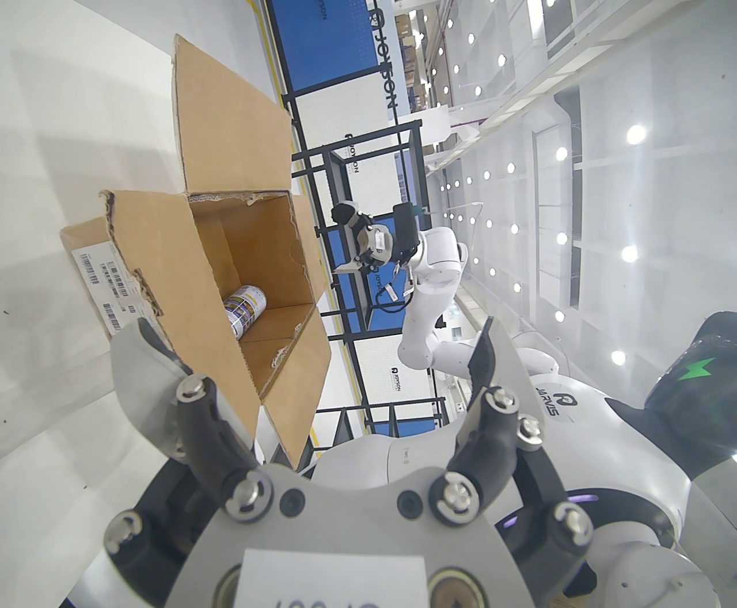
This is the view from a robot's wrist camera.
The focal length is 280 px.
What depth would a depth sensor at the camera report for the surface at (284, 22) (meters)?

2.62 m

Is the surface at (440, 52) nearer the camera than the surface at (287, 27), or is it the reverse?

the surface at (287, 27)

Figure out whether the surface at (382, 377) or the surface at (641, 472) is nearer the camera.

the surface at (641, 472)

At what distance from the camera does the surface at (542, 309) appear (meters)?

4.99 m

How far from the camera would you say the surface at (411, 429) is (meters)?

3.79 m

